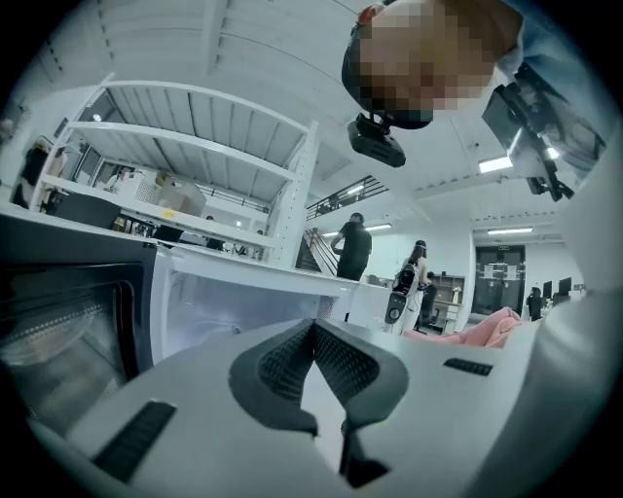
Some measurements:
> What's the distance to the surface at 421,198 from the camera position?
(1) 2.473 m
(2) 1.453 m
1
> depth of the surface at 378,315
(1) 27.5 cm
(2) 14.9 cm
1
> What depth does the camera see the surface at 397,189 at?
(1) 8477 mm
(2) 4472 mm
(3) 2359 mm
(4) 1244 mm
3
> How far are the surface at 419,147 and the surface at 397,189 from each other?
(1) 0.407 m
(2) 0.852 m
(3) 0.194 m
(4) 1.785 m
2
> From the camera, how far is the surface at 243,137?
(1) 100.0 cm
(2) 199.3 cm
1
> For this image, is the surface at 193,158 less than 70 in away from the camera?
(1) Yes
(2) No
1
